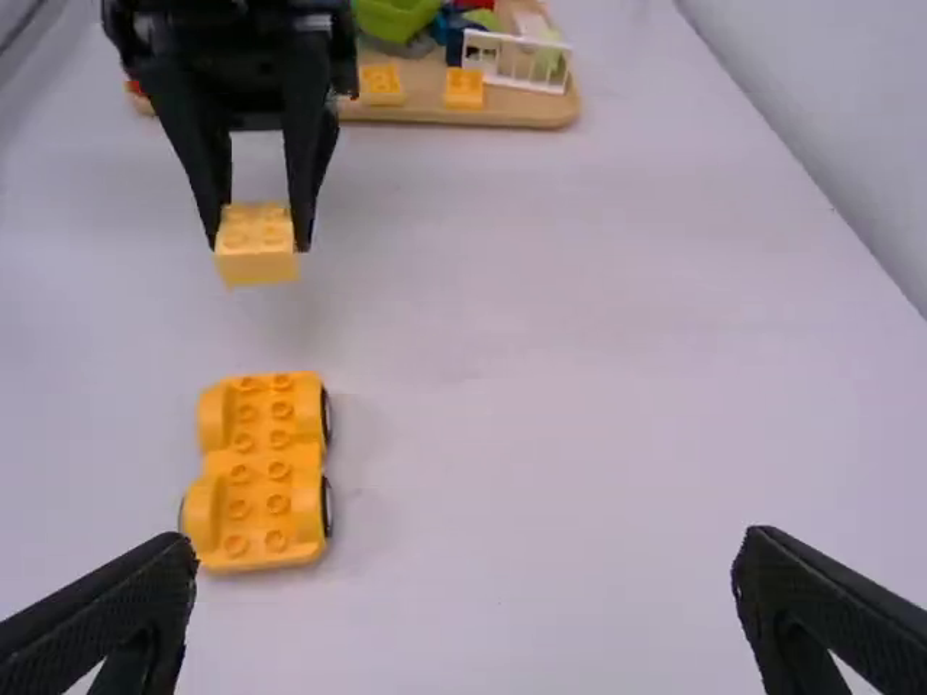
The straight-line distance between the gripper tips and the yellow block at (255, 510) is 177 mm.
